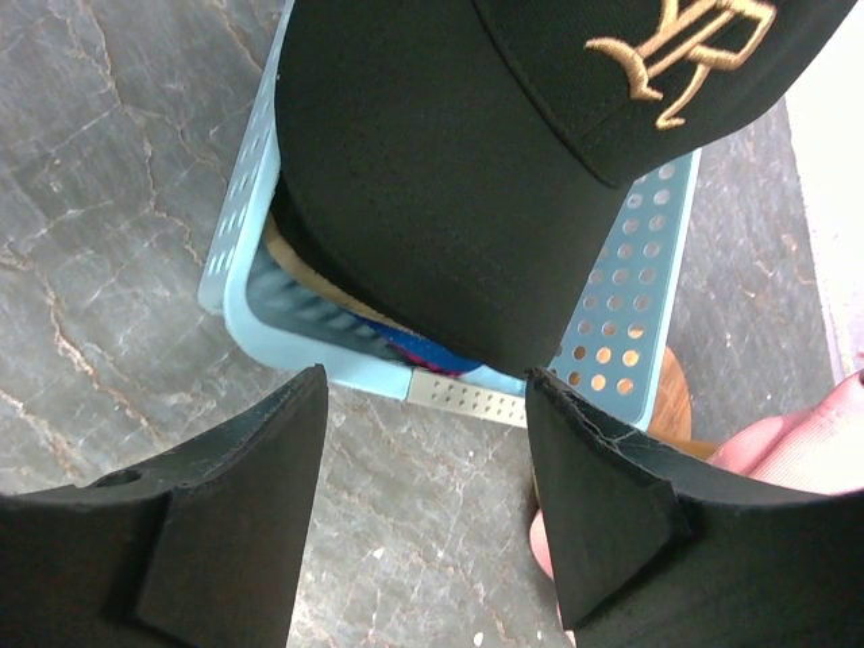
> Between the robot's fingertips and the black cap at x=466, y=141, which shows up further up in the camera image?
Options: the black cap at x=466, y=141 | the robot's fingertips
the black cap at x=466, y=141
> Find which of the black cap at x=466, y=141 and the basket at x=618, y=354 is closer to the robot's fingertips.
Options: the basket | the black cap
the black cap
